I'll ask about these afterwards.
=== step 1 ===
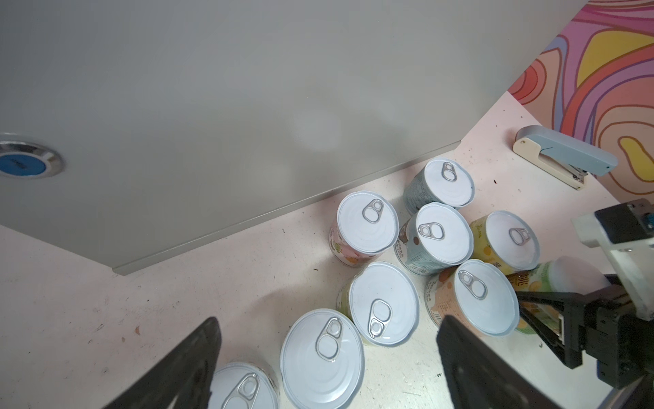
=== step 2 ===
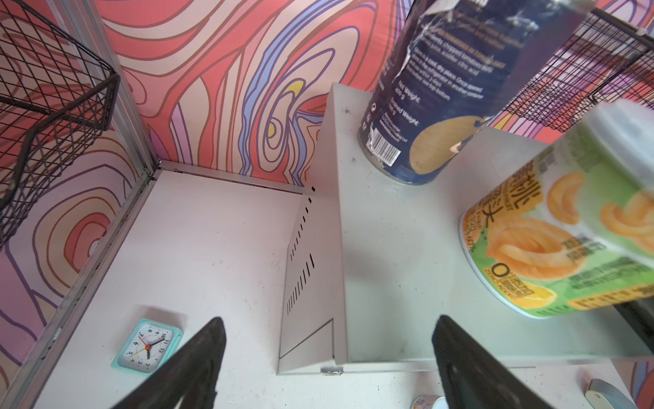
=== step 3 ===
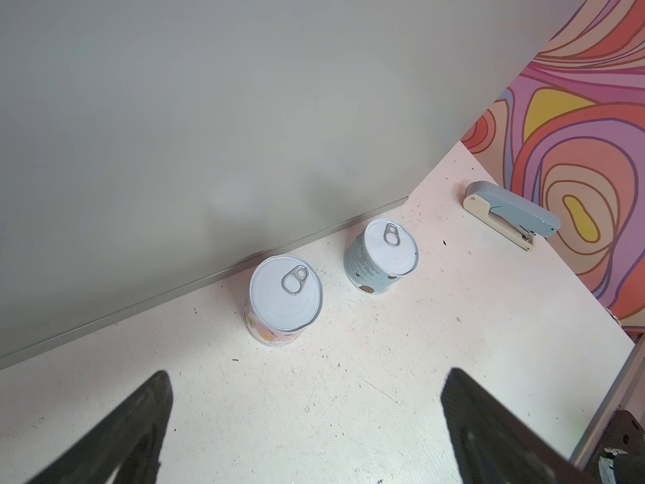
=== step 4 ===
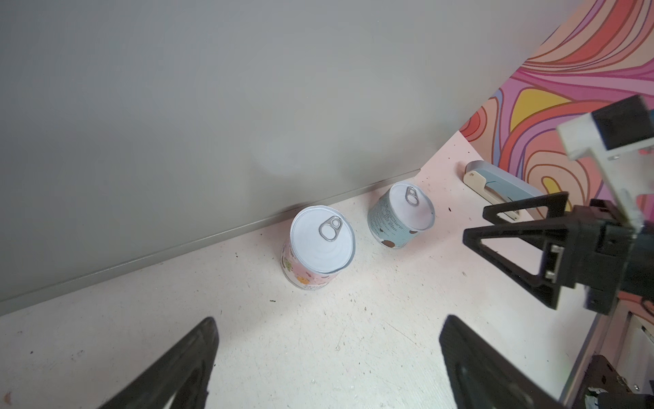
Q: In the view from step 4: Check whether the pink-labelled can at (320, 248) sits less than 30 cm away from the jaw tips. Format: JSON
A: {"answer": true}
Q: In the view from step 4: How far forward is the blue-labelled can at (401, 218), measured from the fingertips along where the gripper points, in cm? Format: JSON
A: {"answer_cm": 19.7}
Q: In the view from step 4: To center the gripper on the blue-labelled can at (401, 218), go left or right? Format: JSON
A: {"answer": "right"}
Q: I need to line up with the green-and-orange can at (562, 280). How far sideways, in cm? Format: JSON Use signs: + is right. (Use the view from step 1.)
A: {"right_cm": 25.5}
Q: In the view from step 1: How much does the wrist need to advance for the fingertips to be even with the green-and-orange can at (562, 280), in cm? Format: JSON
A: {"answer_cm": 12.1}
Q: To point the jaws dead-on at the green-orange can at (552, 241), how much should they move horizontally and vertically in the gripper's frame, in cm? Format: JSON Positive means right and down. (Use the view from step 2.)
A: {"right_cm": 10.3, "down_cm": -2.5}
